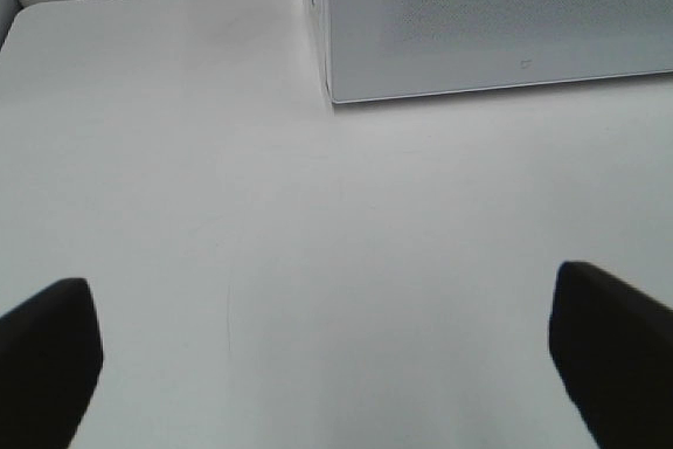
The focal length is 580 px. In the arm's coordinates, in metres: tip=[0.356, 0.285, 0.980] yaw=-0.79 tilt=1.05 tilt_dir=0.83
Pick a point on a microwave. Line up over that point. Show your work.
Microwave: at (417, 15)
Spot straight below the gripper: below the picture
Offset right in the picture: about 0.063 m
Offset up in the picture: about 0.343 m
Picture right, in the arm's axes = (cos(yaw), sin(yaw)) = (cos(-0.79), sin(-0.79)) = (0.704, -0.710)
Picture up, in the arm's axes = (-sin(yaw), cos(yaw)) = (0.710, 0.704)
Move = offset right * picture right + offset up * picture up = 0.063 * (0.704, -0.710) + 0.343 * (0.710, 0.704) = (0.288, 0.197) m
Target = tip + move = (0.356, 0.285) + (0.288, 0.197) = (0.644, 0.482) m
Distance to move = sqrt(0.288^2 + 0.197^2) = 0.349 m
Lined up already (within 0.02 m)? 0.349 >= 0.02, so no
